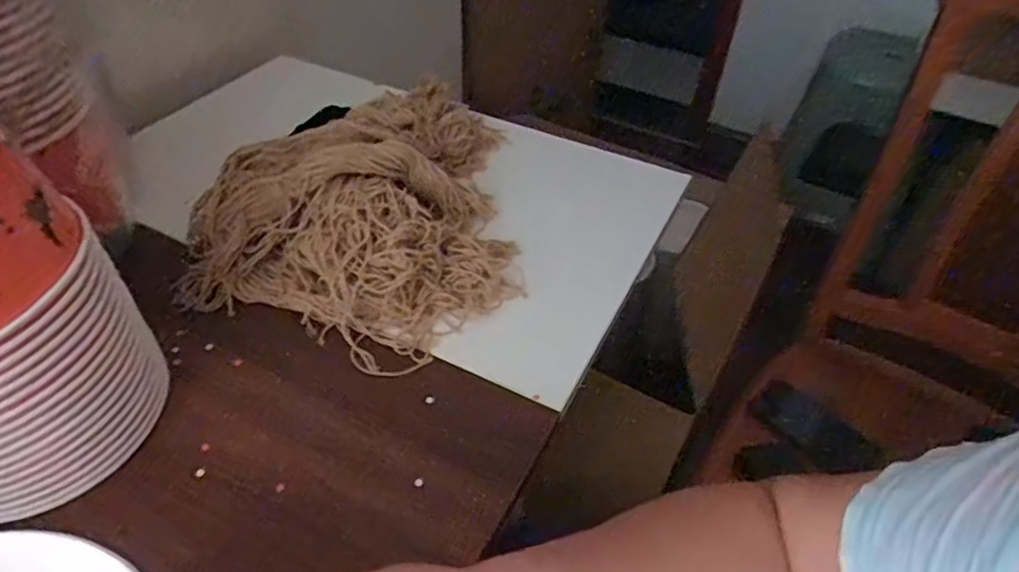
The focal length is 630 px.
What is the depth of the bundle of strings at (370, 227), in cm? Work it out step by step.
Edge pixels: (173, 290), (525, 290)
Actual span ≈ 31.9 cm
Span in pixels = 525 - 173 = 352 px
Distance from the camera = focal length * actual span / span in pixels = 630 * 31.9 / 352 = 57.1 cm
